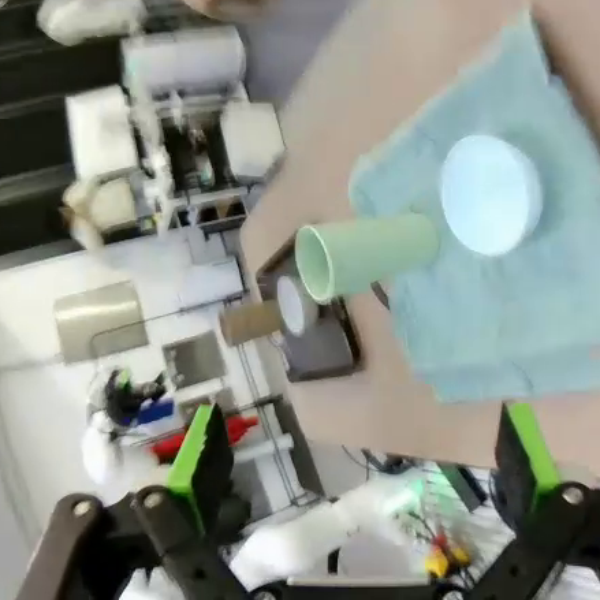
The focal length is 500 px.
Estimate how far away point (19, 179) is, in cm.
462.3
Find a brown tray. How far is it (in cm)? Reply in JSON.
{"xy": [325, 353], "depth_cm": 99.2}
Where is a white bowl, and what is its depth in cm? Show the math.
Location: (489, 182)
Endpoints: (491, 137), (491, 254)
Size in the image = 254 - 137 = 117 px
Real size ≈ 11.0 cm
Depth = focal length * real size / size in the image = 500 * 11.0 / 117 = 47.0 cm
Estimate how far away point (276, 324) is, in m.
1.073
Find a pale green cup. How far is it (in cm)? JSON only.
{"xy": [341, 257], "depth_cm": 52.4}
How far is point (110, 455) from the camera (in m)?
1.040
